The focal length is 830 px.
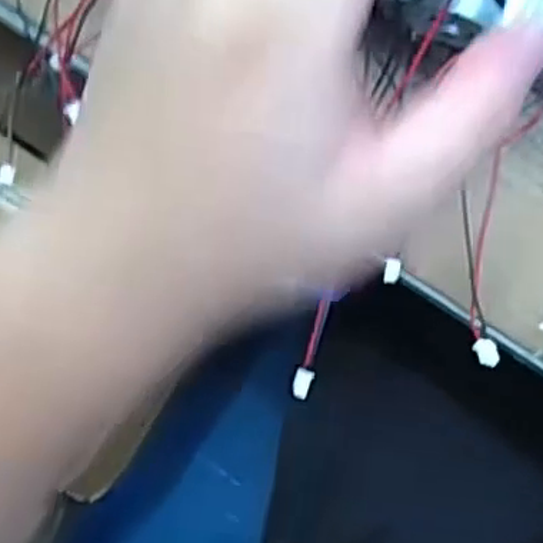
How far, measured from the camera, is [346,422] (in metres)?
0.452

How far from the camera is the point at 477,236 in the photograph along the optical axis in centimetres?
35.0

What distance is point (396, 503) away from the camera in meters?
0.458

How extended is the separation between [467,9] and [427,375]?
0.747ft

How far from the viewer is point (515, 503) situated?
46.3 centimetres

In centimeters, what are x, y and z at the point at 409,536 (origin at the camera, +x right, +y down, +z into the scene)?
(7.5, 14.2, 45.9)

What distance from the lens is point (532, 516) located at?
46.2 centimetres

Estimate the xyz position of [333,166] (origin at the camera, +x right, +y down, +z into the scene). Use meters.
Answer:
(0.015, -0.024, 0.189)

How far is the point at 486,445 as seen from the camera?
46.5 centimetres

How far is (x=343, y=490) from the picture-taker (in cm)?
45.2

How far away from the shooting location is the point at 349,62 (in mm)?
179

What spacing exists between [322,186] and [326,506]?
0.299 metres

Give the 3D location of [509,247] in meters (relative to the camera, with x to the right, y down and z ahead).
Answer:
(0.101, -0.010, 0.348)

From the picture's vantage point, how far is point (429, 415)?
463 millimetres
